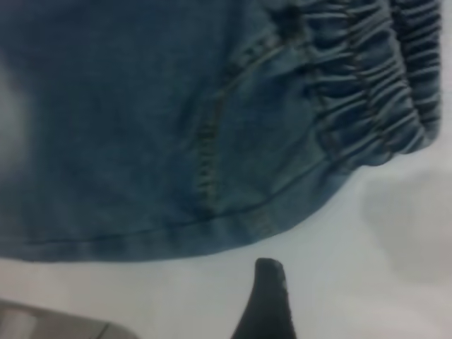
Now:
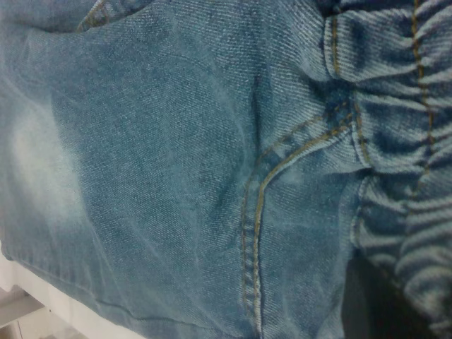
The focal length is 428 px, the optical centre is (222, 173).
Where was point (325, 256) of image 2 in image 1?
[270, 127]
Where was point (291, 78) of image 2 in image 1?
[249, 9]
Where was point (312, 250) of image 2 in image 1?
[260, 127]
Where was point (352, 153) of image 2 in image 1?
[291, 50]
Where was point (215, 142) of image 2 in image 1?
[182, 66]
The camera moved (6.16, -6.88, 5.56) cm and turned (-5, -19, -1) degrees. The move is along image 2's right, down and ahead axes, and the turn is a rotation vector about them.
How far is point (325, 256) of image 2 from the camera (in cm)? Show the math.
Same point in image 1: (270, 127)
Lens distortion: small
Corrected for the turn = (270, 127) rotated by (5, 19, 1) degrees = (428, 84)
Parallax in y = 84 - 256 = -172 px
Pixels from centre = 84 - 173 = -89 px
Depth = (focal length * move down - pixels from centre * move ahead) / parallax = (428 * (-6.88) - (-89) * 5.56) / (-172) = (-2944.64 - (-494.84)) / (-172) = -2449.8 / (-172) = 14.2 cm
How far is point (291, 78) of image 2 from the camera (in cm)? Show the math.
Same point in image 1: (249, 9)
Lens distortion: small
Corrected for the turn = (249, 9) rotated by (5, 19, 1) degrees = (408, -50)
Parallax in y = -50 - 78 = -128 px
Pixels from centre = -50 - 173 = -223 px
Depth = (focal length * move down - pixels from centre * move ahead) / parallax = (428 * (-6.88) - (-223) * 5.56) / (-128) = (-2944.64 - (-1239.88)) / (-128) = -1704.76 / (-128) = 13.3 cm
